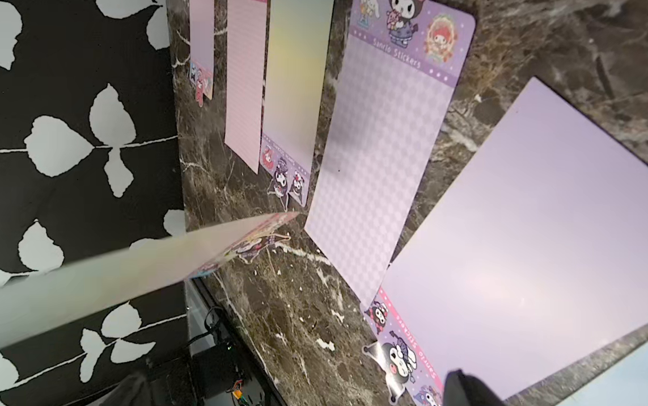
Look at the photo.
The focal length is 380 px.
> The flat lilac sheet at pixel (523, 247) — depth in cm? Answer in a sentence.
The flat lilac sheet at pixel (523, 247) is at a depth of 20.0 centimeters.
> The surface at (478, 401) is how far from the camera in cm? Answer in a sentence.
The distance from the camera to the surface at (478, 401) is 8.7 centimeters.
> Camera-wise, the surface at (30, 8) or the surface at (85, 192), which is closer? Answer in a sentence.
Between the surface at (30, 8) and the surface at (85, 192), the one closer to the camera is the surface at (30, 8).
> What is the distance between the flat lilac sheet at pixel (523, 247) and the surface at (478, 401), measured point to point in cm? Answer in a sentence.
The 3D distance between the flat lilac sheet at pixel (523, 247) and the surface at (478, 401) comes to 13.2 centimeters.
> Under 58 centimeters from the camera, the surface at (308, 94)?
yes
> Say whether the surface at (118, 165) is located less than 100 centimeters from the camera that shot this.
yes
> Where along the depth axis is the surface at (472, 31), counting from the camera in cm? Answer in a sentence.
The range from the camera to the surface at (472, 31) is 19.3 centimeters.
